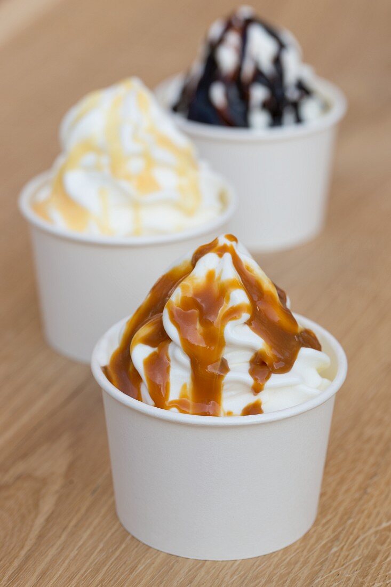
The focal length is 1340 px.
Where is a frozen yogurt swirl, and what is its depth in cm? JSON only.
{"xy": [217, 340], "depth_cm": 50.9}
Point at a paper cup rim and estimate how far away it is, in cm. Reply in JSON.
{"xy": [225, 419], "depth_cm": 49.4}
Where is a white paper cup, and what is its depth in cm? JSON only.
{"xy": [218, 467], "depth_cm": 50.6}
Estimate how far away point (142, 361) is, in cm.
51.7
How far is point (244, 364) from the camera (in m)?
0.513
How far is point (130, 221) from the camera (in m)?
0.655
